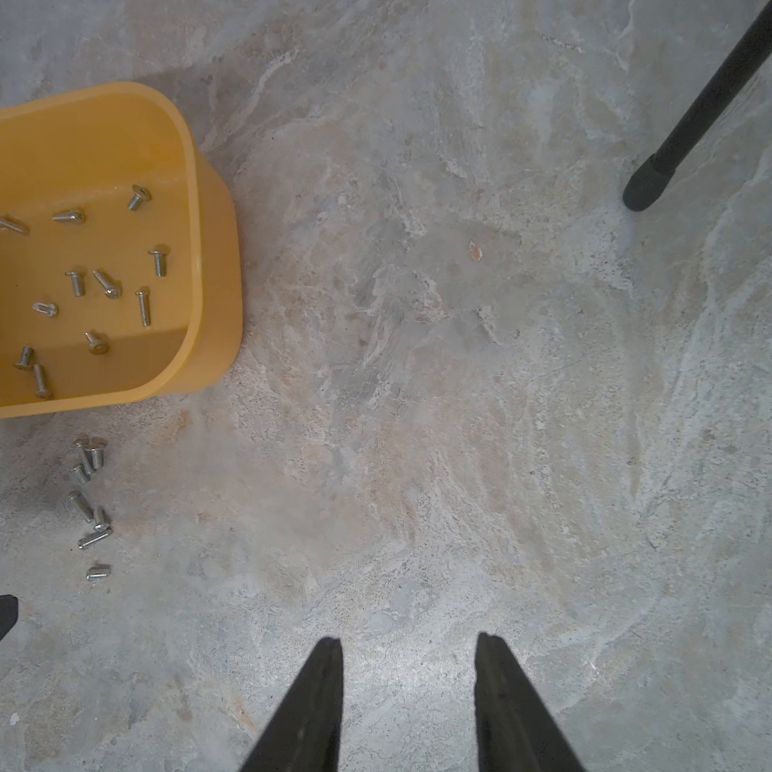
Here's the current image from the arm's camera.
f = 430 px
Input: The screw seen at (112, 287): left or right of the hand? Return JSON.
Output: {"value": "left"}
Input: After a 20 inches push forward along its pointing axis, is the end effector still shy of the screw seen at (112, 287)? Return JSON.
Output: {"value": false}
